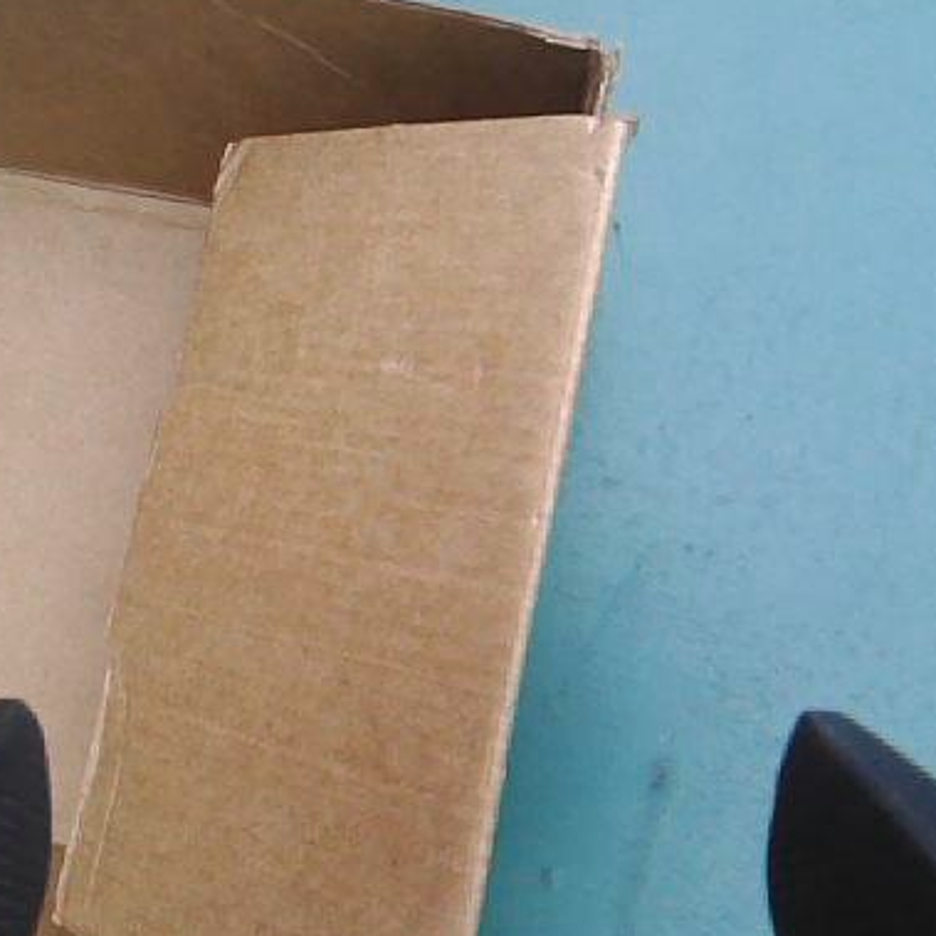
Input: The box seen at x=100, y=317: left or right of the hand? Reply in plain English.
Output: With the gripper as reference, the box seen at x=100, y=317 sits to the left.
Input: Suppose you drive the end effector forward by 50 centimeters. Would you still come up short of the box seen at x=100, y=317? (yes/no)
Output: no
